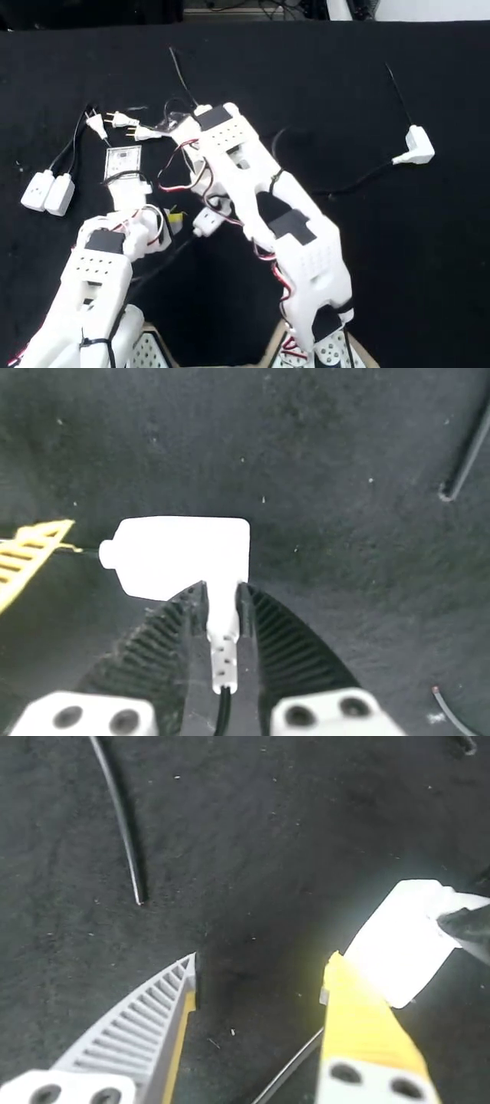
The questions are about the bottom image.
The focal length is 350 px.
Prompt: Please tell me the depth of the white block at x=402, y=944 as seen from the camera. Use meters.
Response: ~0.133 m

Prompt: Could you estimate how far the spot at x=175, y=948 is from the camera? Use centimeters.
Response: ~14.2 cm

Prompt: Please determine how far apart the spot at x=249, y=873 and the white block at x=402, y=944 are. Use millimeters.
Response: ~66 mm

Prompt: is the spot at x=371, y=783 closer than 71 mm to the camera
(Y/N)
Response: N

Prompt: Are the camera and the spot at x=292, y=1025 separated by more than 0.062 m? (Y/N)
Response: Y

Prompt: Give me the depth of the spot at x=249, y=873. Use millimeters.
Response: ~147 mm

